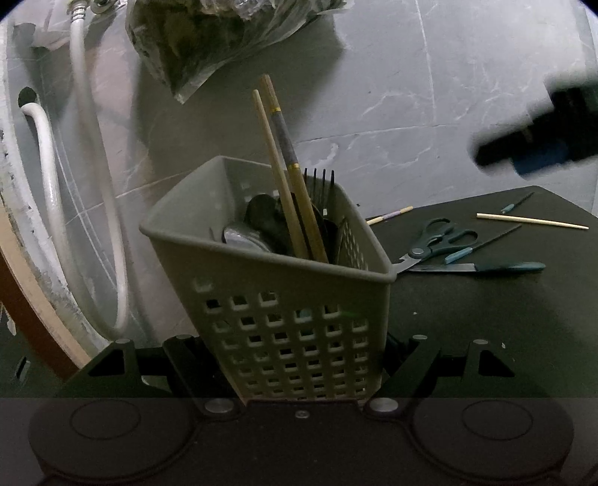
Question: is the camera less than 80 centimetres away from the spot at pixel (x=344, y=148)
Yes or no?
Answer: Yes

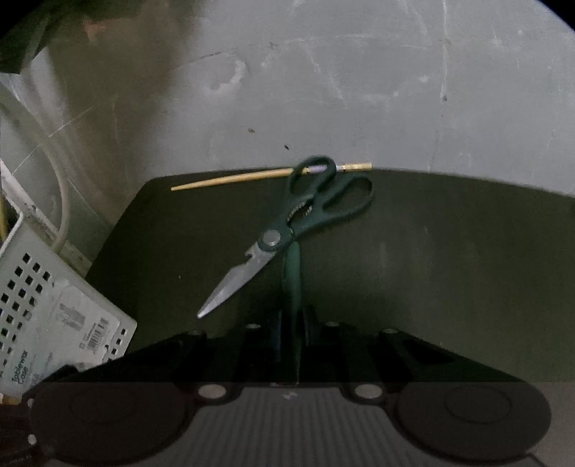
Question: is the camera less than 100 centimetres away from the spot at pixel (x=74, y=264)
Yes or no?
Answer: Yes

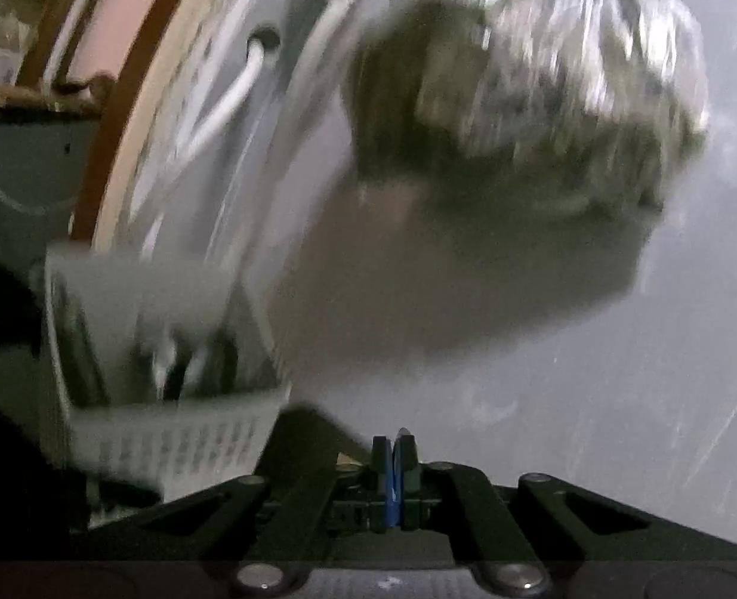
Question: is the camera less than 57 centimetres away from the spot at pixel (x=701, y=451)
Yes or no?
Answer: Yes

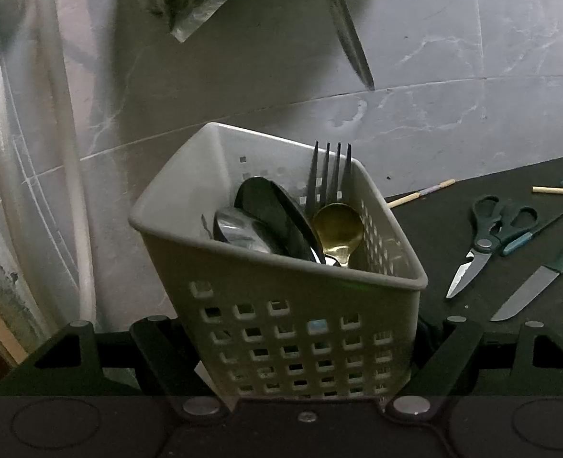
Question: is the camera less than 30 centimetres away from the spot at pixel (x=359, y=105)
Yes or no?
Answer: No

